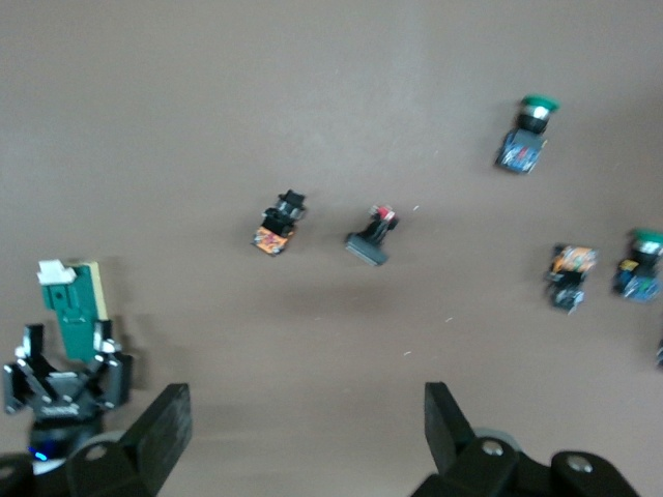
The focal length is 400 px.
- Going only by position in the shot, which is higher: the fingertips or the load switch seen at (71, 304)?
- The load switch seen at (71, 304).
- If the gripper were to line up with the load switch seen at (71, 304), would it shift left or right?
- Left.
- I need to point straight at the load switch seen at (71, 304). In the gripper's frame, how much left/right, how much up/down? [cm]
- 29.7 centimetres left, 4.1 centimetres down.
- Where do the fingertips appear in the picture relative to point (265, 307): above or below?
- Below.
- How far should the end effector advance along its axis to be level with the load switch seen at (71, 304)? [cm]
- 30.7 centimetres.
